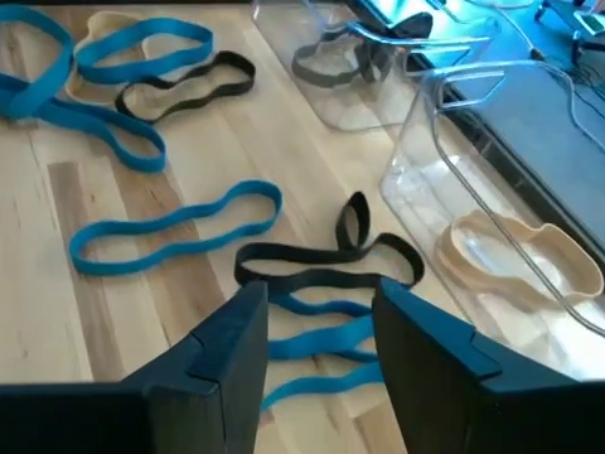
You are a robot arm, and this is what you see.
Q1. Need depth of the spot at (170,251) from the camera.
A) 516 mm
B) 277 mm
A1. B

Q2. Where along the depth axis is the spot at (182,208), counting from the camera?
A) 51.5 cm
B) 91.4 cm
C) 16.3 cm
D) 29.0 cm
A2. D

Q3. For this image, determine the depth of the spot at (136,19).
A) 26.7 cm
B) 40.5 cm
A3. B

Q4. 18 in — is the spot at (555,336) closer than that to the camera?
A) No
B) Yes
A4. B

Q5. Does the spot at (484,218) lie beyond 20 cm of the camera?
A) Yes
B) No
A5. A

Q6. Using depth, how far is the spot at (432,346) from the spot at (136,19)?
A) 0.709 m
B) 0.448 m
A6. B

